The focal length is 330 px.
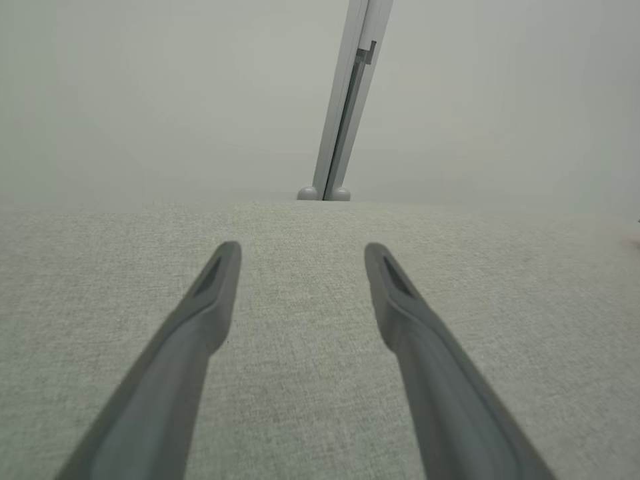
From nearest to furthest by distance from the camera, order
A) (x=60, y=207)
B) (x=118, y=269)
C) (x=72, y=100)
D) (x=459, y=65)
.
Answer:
(x=118, y=269), (x=60, y=207), (x=72, y=100), (x=459, y=65)

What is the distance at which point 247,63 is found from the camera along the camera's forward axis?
48.4 centimetres

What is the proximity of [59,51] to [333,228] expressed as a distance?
18.01 inches

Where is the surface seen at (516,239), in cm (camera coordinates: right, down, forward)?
(19.2, -0.1, 32.2)

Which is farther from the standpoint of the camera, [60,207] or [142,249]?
[60,207]

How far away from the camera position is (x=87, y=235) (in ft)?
0.72

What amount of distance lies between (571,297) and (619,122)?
2.537 ft

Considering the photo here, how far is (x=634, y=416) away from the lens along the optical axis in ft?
0.56

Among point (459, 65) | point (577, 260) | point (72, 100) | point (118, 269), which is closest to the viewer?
point (118, 269)

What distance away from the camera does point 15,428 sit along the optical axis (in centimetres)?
11.5

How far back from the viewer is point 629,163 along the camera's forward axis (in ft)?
2.71

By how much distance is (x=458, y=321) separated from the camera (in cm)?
20.5

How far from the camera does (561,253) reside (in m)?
0.31

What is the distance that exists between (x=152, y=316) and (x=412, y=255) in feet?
0.62

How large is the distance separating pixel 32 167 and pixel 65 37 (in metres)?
0.21

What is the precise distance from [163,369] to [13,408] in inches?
4.39

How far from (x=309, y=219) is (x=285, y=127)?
332 mm

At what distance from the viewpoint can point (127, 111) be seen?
477 millimetres

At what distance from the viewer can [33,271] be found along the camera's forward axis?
7.14 inches

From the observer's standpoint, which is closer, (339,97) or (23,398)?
(23,398)

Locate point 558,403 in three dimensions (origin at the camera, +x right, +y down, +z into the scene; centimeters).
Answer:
(12.1, 8.4, 16.8)

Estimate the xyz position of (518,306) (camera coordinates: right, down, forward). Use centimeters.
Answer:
(13.7, 4.6, 22.8)

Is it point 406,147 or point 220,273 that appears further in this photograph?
point 406,147
